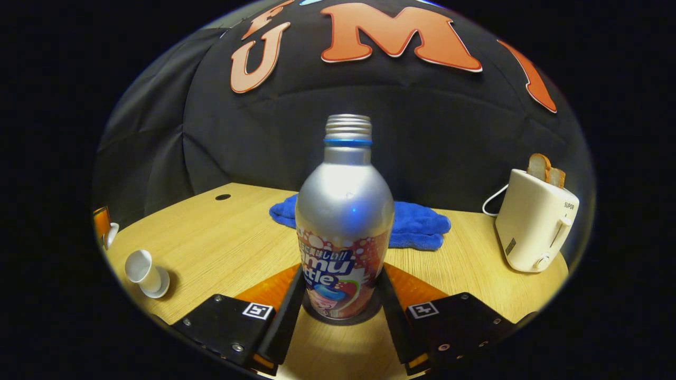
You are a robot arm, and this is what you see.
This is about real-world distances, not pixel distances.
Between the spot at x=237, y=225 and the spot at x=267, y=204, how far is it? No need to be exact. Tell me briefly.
Best guess: 110 millimeters.

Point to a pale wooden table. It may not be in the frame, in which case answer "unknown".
x=222, y=243

